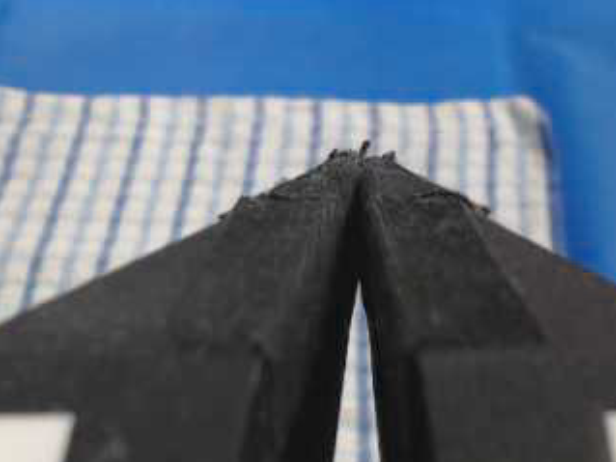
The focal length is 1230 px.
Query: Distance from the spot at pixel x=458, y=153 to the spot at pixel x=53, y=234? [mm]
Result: 418 mm
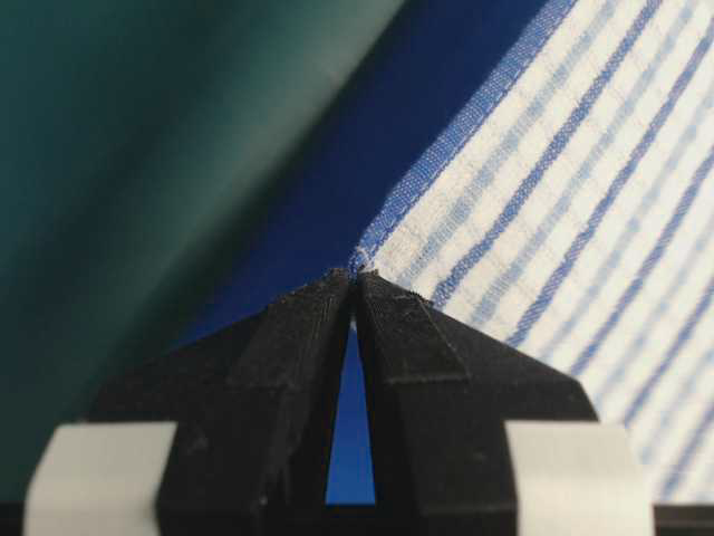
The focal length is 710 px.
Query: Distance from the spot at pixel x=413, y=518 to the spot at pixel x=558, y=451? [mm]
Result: 17 mm
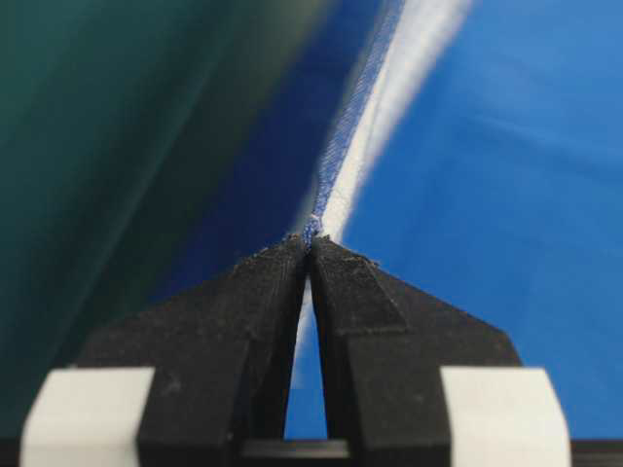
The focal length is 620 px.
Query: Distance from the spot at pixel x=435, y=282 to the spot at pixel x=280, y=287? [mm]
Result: 279 mm
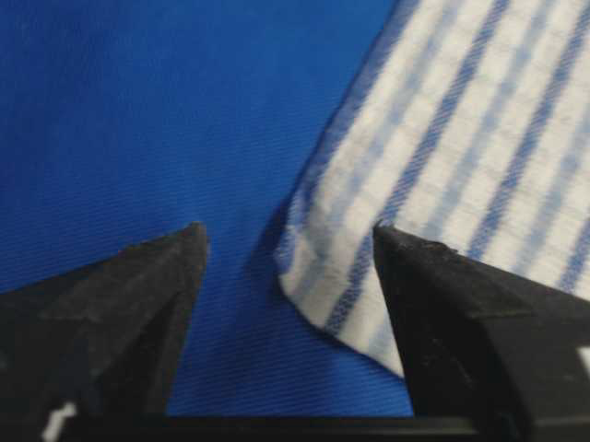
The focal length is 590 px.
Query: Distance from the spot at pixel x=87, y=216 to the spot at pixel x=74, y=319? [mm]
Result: 73 mm
